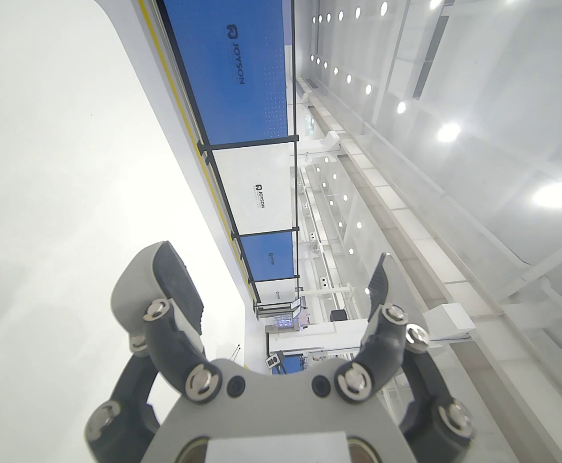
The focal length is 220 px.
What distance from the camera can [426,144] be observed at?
131.75 inches

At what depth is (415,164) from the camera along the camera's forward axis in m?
3.669

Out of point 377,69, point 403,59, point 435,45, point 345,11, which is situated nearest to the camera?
point 435,45

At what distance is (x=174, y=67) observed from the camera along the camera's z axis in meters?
1.781

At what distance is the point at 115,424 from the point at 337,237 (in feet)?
19.879

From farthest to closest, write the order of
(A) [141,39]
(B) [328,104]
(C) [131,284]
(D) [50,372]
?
(B) [328,104] → (A) [141,39] → (D) [50,372] → (C) [131,284]

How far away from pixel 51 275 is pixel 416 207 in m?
4.609

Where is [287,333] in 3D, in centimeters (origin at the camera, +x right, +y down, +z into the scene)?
(14.4, 212.3, 402.7)

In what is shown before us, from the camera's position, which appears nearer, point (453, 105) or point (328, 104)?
point (453, 105)

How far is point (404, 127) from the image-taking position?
3.738 metres

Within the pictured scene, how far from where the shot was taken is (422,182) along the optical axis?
360.3 cm

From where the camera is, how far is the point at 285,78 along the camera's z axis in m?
1.838

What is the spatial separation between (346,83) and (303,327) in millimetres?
6017

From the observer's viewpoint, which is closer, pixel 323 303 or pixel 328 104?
pixel 323 303

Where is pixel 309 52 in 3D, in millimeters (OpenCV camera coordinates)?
(882, -5488, 6509)

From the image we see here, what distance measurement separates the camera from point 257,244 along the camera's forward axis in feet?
10.140

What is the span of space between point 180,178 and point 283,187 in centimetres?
212.2

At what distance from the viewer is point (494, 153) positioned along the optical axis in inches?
95.04

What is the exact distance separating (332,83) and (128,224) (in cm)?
723.5

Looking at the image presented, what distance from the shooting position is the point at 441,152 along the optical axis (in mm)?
3125

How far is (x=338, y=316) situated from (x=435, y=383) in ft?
15.105

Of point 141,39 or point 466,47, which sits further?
point 466,47

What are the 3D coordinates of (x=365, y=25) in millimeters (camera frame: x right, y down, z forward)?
(1705, -4181, 4292)
